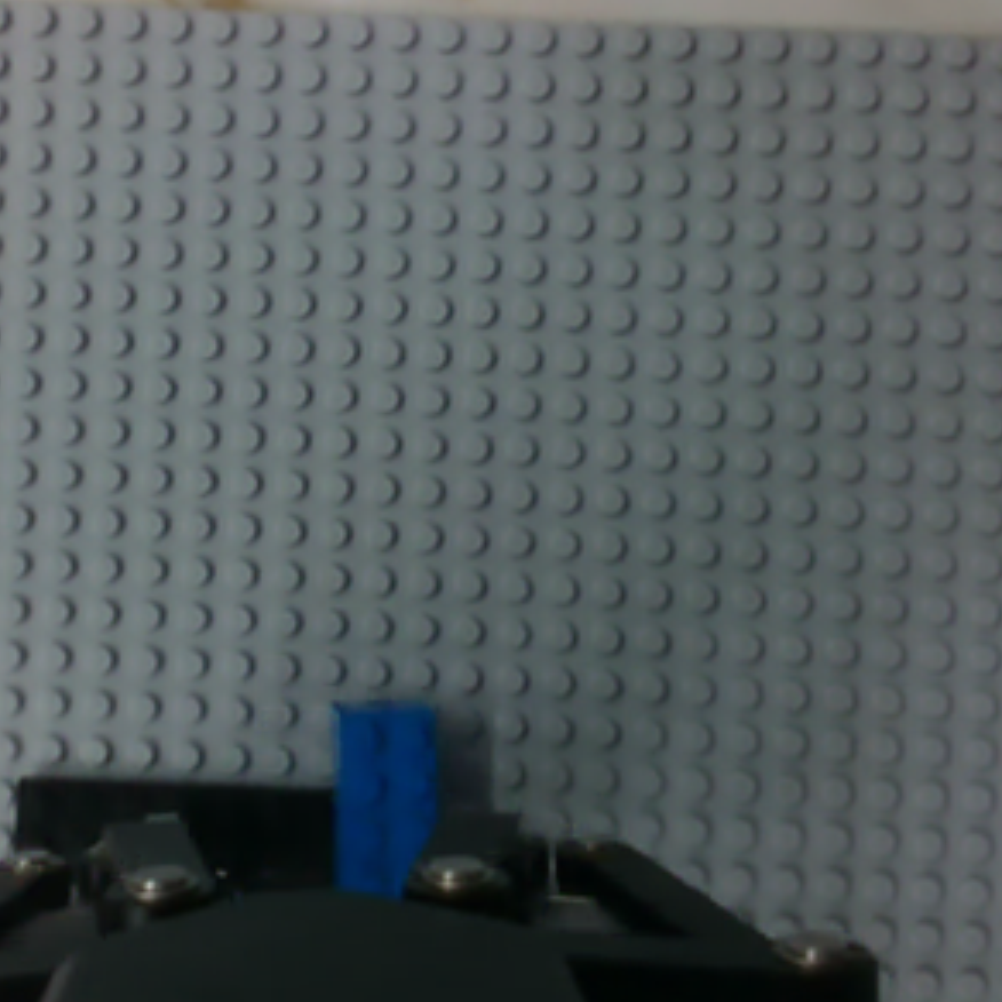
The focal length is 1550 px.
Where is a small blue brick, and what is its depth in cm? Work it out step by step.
Pixel: (382, 732)
Edges: (338, 801), (437, 801)
Apparent size = 437 - 338 = 99 px
Real size ≈ 1.7 cm
Depth = focal length * real size / apparent size = 1550 * 1.7 / 99 = 26.6 cm
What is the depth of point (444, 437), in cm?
27.0
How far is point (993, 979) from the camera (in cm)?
26.5
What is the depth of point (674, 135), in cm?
26.9
